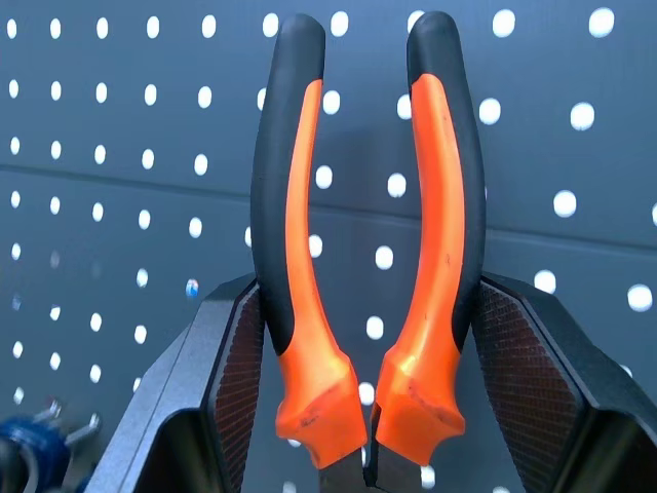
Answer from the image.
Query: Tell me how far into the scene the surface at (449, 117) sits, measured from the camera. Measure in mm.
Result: 84mm
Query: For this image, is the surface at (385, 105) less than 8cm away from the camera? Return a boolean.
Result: false
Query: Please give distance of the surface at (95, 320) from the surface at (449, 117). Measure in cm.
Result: 16.3cm
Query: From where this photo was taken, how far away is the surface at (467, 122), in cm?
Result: 8.5cm
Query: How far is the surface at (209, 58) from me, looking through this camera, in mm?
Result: 151mm
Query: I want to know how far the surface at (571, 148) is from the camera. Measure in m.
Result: 0.118m
